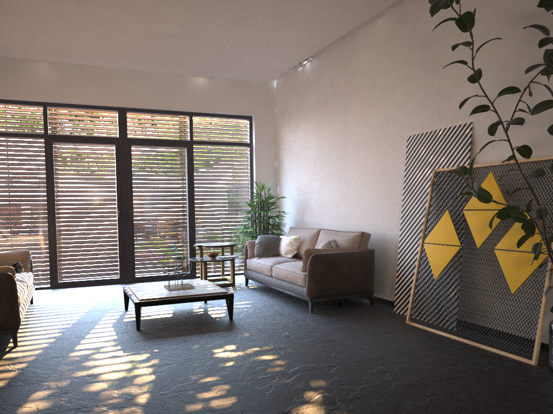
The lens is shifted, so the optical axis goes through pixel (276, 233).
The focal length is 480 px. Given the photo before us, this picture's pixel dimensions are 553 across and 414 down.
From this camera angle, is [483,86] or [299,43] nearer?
[483,86]

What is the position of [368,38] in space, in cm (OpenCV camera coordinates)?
(118, -250, 612)

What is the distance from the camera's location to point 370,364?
3691 mm

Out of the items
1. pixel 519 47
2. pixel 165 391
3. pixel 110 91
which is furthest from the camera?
pixel 110 91

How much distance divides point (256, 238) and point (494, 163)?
4490mm

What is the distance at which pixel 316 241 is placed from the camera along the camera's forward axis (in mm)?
6796

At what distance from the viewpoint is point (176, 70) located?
758 cm

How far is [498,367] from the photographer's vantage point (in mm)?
3575

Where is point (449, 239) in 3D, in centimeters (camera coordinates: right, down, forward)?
(168, 6, 464)

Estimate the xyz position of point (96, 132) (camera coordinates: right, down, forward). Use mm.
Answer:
(-2926, -1634, 7769)

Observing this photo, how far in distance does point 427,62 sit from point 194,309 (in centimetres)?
388

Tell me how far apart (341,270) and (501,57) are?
8.91 feet

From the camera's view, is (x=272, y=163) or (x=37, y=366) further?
(x=272, y=163)

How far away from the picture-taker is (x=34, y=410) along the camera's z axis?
2924 mm

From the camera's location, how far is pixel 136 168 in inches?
317

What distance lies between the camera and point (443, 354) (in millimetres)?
3905

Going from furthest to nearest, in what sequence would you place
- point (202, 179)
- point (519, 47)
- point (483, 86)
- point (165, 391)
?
1. point (202, 179)
2. point (483, 86)
3. point (519, 47)
4. point (165, 391)

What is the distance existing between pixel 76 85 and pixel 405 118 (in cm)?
509

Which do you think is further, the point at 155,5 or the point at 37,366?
the point at 155,5

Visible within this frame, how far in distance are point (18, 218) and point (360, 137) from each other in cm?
530

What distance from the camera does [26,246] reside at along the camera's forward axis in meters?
7.44

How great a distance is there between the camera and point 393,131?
5722mm

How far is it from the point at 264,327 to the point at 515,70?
3319 mm
